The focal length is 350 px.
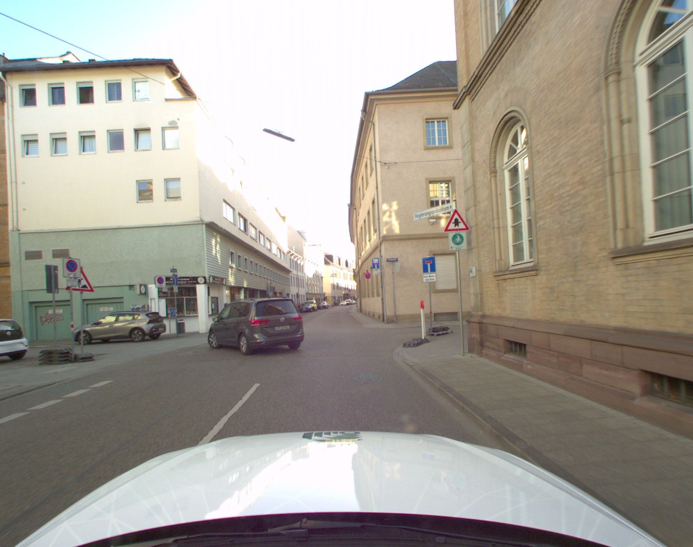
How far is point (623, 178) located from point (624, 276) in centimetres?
112

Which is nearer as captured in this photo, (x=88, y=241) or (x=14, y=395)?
(x=14, y=395)

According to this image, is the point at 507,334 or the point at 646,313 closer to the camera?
the point at 646,313

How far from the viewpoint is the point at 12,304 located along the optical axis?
63.6 ft

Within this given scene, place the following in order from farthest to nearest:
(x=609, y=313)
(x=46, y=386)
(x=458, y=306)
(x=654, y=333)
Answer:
1. (x=458, y=306)
2. (x=46, y=386)
3. (x=609, y=313)
4. (x=654, y=333)

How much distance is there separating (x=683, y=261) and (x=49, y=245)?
85.8ft

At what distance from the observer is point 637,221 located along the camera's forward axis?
4260 mm

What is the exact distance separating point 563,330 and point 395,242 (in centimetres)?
1588

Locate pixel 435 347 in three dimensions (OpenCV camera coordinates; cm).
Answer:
(249, 209, 1004)

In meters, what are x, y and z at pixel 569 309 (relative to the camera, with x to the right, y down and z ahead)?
(3.11, 0.52, 5.15)

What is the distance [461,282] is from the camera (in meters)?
20.6

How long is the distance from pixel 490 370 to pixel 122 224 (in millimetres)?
21259

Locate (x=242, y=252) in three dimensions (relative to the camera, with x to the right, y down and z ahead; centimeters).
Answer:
(-840, -160, 2808)

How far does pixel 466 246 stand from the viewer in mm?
8103

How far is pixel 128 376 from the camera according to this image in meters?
7.44

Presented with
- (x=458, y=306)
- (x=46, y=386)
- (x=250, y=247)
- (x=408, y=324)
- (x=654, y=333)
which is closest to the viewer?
(x=654, y=333)

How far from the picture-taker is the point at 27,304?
767 inches

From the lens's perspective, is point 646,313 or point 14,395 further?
point 14,395

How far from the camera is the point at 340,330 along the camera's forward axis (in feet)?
53.6

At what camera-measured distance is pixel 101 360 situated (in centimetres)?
1044

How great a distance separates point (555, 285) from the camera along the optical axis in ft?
17.9

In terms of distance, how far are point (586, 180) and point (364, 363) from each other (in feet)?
17.4

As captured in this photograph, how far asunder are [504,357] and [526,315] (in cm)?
102
